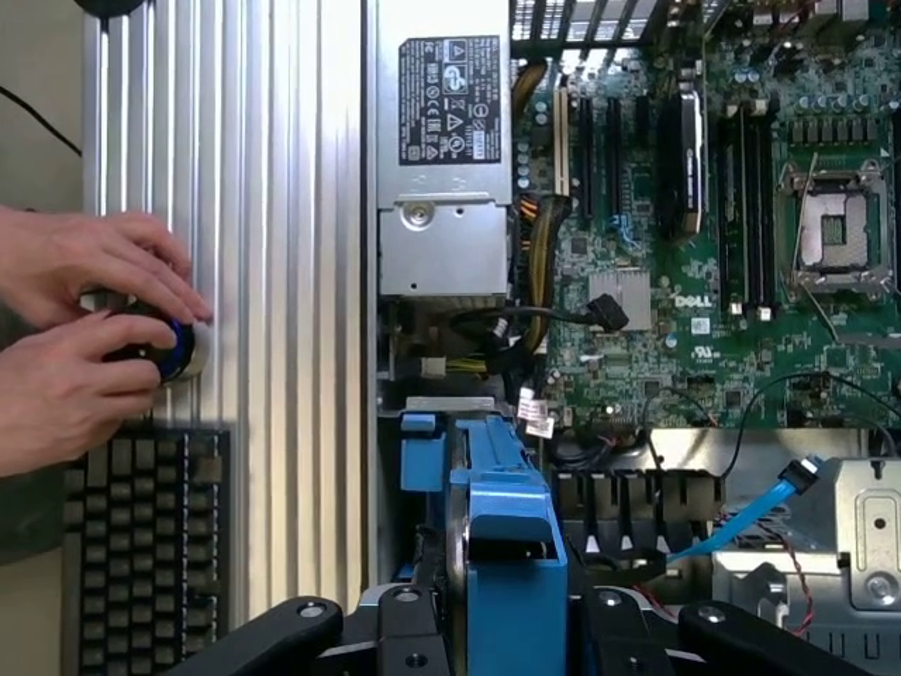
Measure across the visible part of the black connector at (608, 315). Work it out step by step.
Real span ≈ 2.4 cm
Opposite edges: (597, 298), (619, 330)
Apparent span = sqrt((619 - 597)^2 + (330 - 298)^2) = 39 px
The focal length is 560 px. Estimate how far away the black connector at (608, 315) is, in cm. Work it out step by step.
Depth = focal length * real span / apparent span = 560 * 2.4 / 39 = 34.5 cm
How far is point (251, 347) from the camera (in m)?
0.452
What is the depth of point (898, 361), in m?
0.397
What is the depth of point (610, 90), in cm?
41.5
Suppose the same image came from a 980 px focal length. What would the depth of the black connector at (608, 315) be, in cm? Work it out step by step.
Depth = focal length * real span / apparent span = 980 * 2.4 / 39 = 60.3 cm
